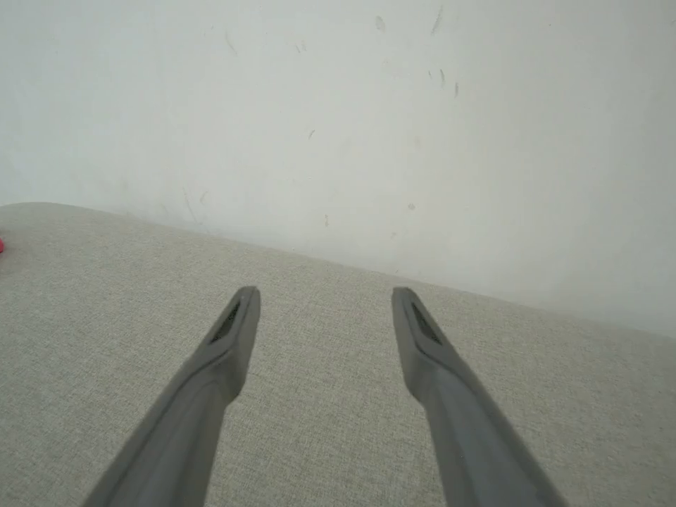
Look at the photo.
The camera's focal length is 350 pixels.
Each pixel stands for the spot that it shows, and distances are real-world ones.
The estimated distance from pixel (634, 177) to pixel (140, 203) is 76.2 cm.
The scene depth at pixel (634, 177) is 38.9 cm.
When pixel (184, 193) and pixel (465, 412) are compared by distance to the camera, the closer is pixel (465, 412).
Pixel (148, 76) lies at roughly 51.6 cm from the camera.
